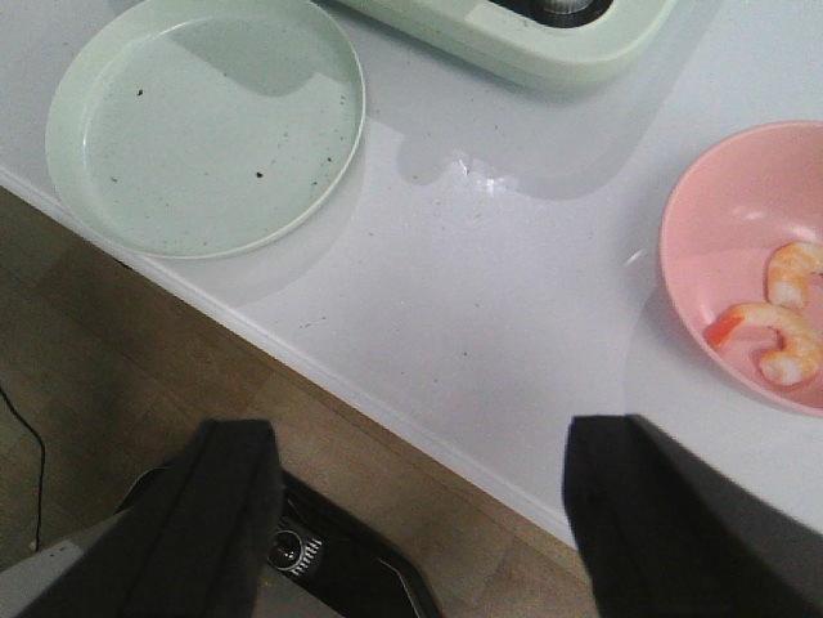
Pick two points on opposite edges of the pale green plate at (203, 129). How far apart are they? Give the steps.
Real span: about 18.0 cm
Edges: (46, 128), (360, 128)
Apparent span = 360 - 46 = 314 px
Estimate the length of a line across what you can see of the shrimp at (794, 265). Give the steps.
Real span: about 3.5 cm
Edges: (794, 242), (794, 308)
Apparent span = 308 - 242 = 66 px
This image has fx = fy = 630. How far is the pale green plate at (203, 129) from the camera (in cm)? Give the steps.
Distance from the camera = focal length * real span / apparent span = 630 * 18.0 / 314 = 36.1 cm
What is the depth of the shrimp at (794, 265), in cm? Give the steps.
Distance from the camera = focal length * real span / apparent span = 630 * 3.5 / 66 = 33.4 cm
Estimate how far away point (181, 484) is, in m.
0.099
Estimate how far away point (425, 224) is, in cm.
35.3
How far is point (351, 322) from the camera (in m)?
0.337
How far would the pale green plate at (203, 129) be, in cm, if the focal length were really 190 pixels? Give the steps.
Distance from the camera = focal length * real span / apparent span = 190 * 18.0 / 314 = 10.9 cm
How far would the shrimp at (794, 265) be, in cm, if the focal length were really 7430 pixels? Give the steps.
Distance from the camera = focal length * real span / apparent span = 7430 * 3.5 / 66 = 394.0 cm
